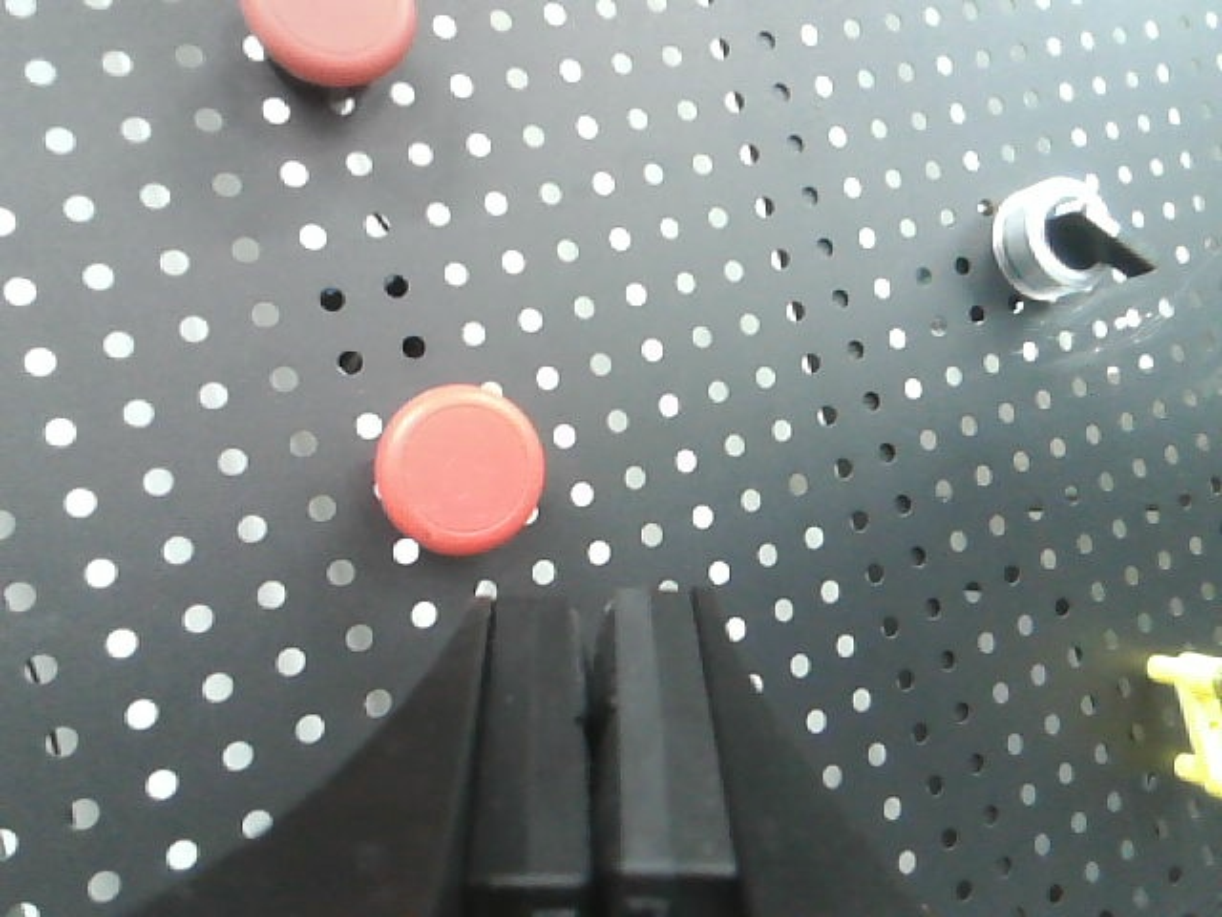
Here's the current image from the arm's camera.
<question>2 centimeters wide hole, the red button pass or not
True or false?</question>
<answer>False</answer>
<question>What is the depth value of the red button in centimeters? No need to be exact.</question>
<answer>21</answer>
